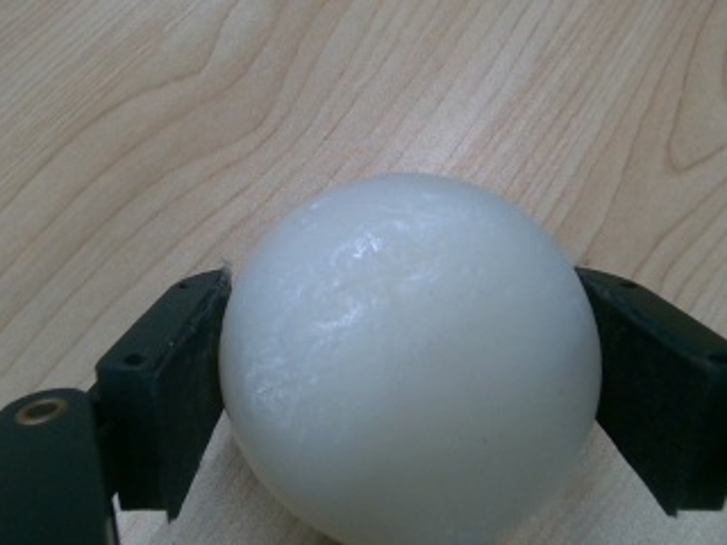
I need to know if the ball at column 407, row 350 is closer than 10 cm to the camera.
Yes.
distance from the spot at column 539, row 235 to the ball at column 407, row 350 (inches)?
1.3
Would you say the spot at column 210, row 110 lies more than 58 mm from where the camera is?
Yes.
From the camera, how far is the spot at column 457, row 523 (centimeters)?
7.2
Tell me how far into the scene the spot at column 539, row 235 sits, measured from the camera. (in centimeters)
8.4
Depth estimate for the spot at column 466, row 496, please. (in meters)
0.071
